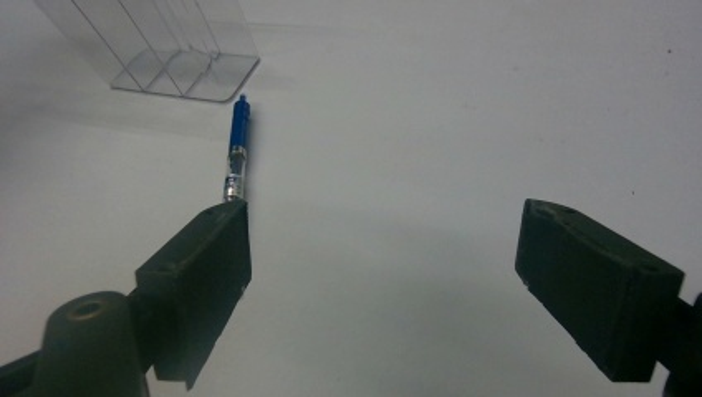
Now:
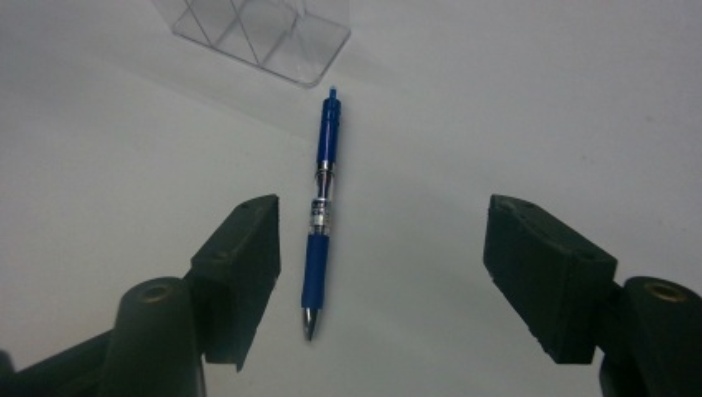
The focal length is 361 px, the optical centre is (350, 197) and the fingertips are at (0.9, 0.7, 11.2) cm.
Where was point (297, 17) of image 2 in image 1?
[211, 59]
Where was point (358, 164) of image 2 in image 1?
[272, 157]
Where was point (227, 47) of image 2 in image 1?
[156, 88]
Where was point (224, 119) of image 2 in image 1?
[152, 141]
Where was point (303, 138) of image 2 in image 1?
[222, 141]
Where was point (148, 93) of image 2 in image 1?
[86, 135]
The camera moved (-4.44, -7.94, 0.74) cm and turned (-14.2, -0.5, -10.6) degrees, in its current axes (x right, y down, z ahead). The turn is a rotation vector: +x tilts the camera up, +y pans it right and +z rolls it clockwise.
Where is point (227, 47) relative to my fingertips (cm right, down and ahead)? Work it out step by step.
Match in image 1: (156, 88)
Lens distortion: small
Corrected for the turn = (156, 88) rotated by (14.2, 0.5, 10.6) degrees = (170, -59)
Shift in y = -59 - 47 = -106 px
Pixels from centre = -59 - 197 = -256 px
Depth = (focal length * move down - pixels from centre * move ahead) / shift = (361 * (-7.94) - (-256) * 0.74) / (-106) = (-2866.34 - (-189.44)) / (-106) = -2676.9 / (-106) = 25.3 cm
Right of the camera = (x - centre x) * depth / focal length = (227 - 350) * 25.3 / 361 = -8.6 cm
Down from the camera = (y - centre y) * depth / focal length = (47 - 197) * 25.3 / 361 = -10.5 cm
From the fingertips = (right, down, depth) - fingertips = (-8.6, -10.5, 25.3) - (0.9, 0.7, 11.2) = (-9.5, -11.2, 14.1) cm
Between the fingers? no
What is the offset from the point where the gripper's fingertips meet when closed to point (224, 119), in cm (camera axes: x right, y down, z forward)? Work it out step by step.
Match in image 1: (152, 141)
Lens distortion: small
Corrected for the turn = (152, 141) rotated by (14.2, 0.5, 10.6) degrees = (163, 5)
Shift in y = 5 - 119 = -114 px
Pixels from centre = 5 - 197 = -192 px
Depth = (focal length * move down - pixels from centre * move ahead) / shift = (361 * (-7.94) - (-192) * 0.74) / (-114) = (-2866.34 - (-142.08)) / (-114) = -2724.26 / (-114) = 23.9 cm
Right of the camera = (x - centre x) * depth / focal length = (224 - 350) * 23.9 / 361 = -8.3 cm
Down from the camera = (y - centre y) * depth / focal length = (119 - 197) * 23.9 / 361 = -5.2 cm
From the fingertips = (right, down, depth) - fingertips = (-8.3, -5.2, 23.9) - (0.9, 0.7, 11.2) = (-9.2, -5.9, 12.7) cm
Between the fingers? no
